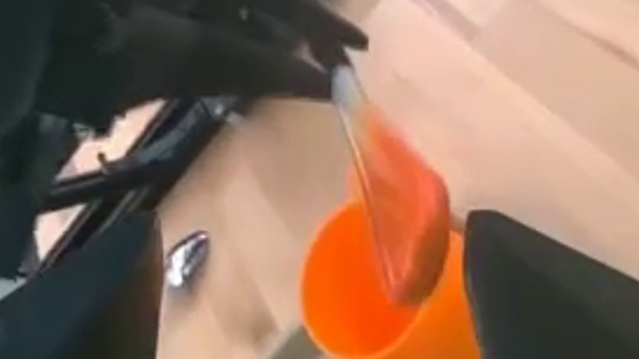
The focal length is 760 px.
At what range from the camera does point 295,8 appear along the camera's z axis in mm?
225

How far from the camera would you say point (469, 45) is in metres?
0.524

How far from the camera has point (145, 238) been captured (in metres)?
0.089

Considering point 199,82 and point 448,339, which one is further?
point 448,339

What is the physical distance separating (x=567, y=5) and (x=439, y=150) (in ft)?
0.400

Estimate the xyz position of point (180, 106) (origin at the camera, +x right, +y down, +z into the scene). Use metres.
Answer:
(-0.133, -0.070, 0.706)

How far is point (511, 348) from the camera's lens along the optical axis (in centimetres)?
9.6

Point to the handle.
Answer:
[392, 192]

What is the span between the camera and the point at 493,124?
0.489 metres

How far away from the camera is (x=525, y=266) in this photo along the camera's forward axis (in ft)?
0.298

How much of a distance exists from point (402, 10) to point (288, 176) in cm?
15.6

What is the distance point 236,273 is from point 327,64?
0.386 meters

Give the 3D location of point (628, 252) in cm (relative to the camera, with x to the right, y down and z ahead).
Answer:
(15.7, 3.6, 40.7)

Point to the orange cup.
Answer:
(385,308)

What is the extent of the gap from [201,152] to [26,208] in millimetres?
478

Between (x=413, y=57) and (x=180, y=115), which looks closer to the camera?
(x=413, y=57)

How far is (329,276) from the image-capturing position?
428mm

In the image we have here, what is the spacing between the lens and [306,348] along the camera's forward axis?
516mm
